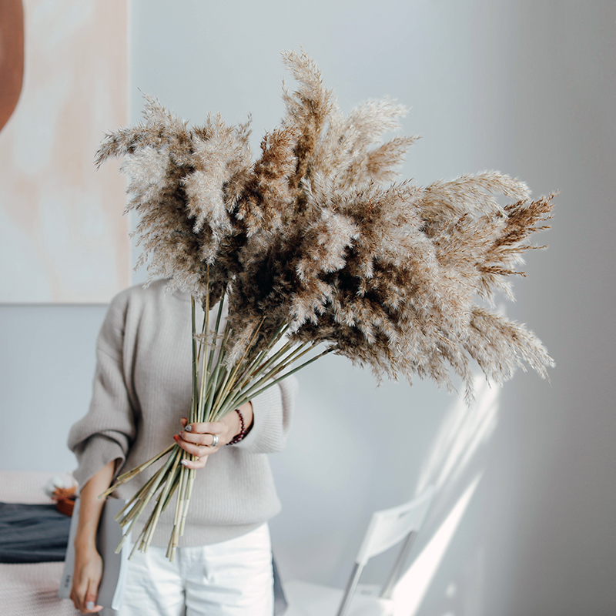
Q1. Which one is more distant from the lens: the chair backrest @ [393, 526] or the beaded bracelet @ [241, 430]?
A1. The chair backrest

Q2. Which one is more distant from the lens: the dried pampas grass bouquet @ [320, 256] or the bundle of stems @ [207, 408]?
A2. The bundle of stems

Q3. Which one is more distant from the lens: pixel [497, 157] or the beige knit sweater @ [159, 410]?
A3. Pixel [497, 157]

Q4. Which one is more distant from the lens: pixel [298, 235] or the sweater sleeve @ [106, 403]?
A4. The sweater sleeve @ [106, 403]

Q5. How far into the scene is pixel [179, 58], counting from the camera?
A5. 238.6 centimetres

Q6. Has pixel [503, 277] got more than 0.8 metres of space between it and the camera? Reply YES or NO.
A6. YES

